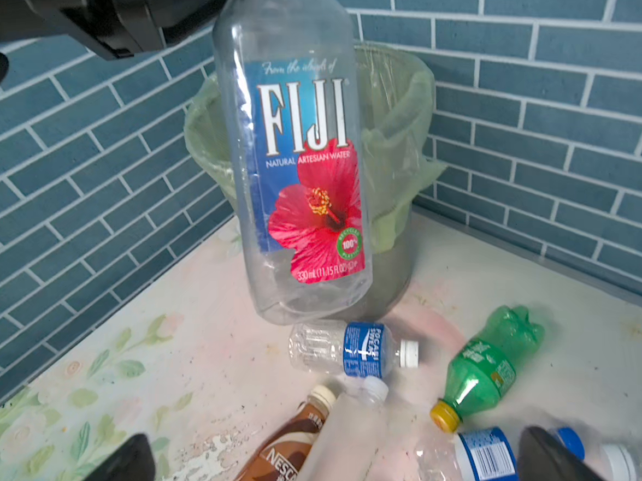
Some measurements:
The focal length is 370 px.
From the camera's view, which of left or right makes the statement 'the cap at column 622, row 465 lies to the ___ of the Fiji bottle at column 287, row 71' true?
right

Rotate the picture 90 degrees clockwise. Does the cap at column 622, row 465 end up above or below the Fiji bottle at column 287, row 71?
below

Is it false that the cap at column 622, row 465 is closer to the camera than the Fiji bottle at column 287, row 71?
yes

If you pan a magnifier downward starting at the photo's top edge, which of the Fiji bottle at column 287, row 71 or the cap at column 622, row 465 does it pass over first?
the Fiji bottle

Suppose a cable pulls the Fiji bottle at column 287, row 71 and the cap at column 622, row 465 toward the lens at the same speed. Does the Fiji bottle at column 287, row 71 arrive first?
yes

